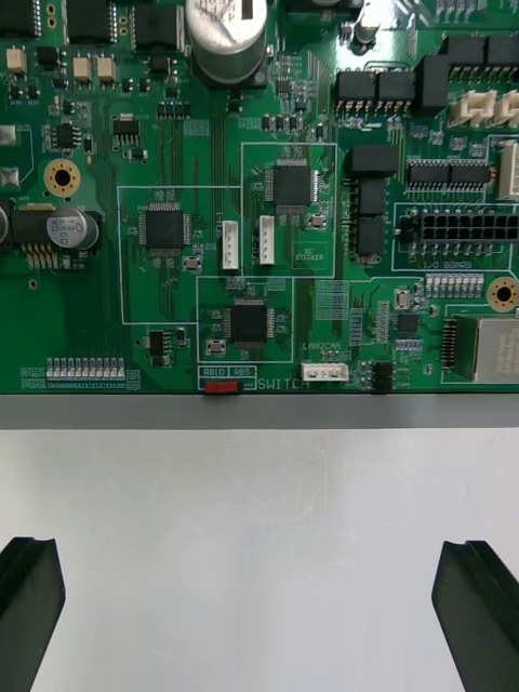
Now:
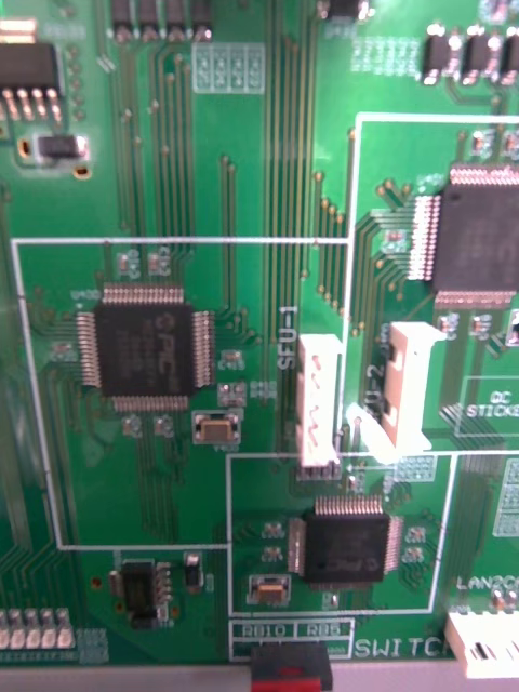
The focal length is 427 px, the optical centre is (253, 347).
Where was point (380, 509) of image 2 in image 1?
[262, 303]
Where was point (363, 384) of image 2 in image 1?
[251, 244]
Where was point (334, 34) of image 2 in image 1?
[231, 116]
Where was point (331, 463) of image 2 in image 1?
[240, 280]
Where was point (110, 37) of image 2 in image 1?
[157, 118]
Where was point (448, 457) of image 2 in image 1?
[290, 279]
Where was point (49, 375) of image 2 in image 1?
[126, 241]
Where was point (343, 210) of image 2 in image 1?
[238, 175]
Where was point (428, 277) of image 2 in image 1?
[272, 199]
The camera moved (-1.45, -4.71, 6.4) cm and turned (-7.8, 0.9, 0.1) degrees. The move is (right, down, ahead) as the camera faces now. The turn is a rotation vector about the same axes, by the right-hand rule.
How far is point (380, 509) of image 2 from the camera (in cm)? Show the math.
Same point in image 1: (262, 303)
Lens distortion: small
With the camera's turn undone = (262, 303) rotated by (7.8, -0.9, -0.1) degrees = (255, 243)
Disparity in y = 243 − 509 = -266 px
Pixels from centre = 243 − 347 = -104 px
Depth = (focal length × move down − pixels from centre × move ahead) / disparity = (427 × (-4.71) − (-104) × 6.4) / (-266) = (-2011.17 − (-665.6)) / (-266) = -1345.57 / (-266) = 5.1 cm
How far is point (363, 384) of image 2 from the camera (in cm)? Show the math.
Same point in image 1: (251, 244)
Lens distortion: small
With the camera's turn undone = (251, 244) rotated by (7.8, -0.9, -0.1) degrees = (244, 180)
Disparity in y = 180 − 384 = -204 px
Pixels from centre = 180 − 347 = -167 px
Depth = (focal length × move down − pixels from centre × move ahead) / disparity = (427 × (-4.71) − (-167) × 6.4) / (-204) = (-2011.17 − (-1068.8)) / (-204) = -942.37 / (-204) = 4.6 cm
